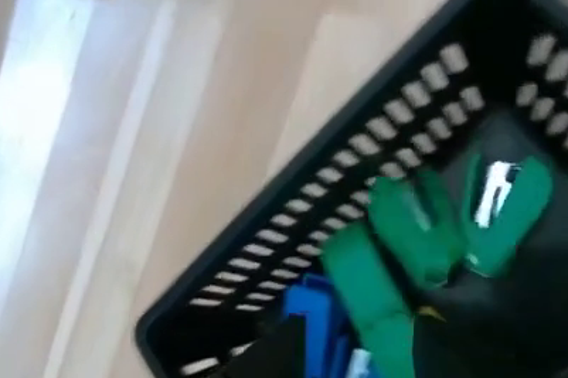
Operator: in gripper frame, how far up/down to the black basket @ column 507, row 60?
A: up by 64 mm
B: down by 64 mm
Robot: A
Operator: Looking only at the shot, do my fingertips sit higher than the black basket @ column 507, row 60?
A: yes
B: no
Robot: B
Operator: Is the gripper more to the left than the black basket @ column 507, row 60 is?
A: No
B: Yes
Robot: B
